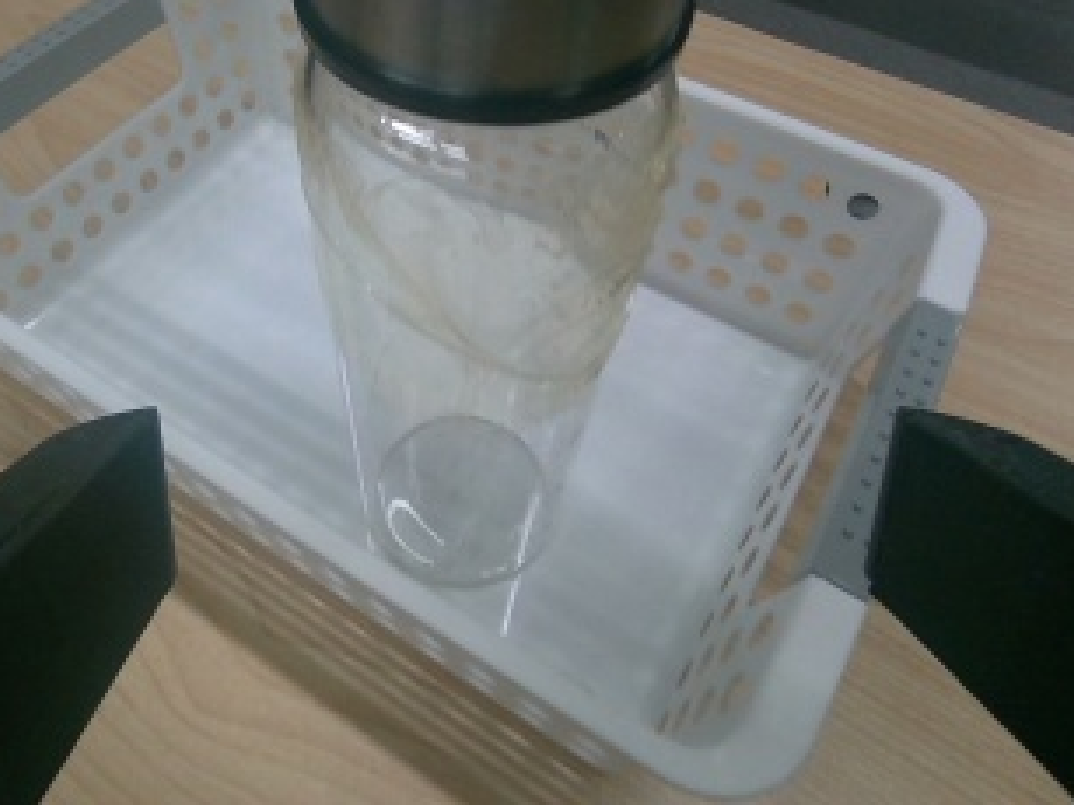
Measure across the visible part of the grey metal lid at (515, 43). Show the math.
Real size ≈ 4.5 cm
Edges: (313, 43), (680, 43)
Size in the image = 680 − 313 = 367 px
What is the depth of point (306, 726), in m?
0.194
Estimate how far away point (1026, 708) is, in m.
0.070
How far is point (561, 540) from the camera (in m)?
0.221
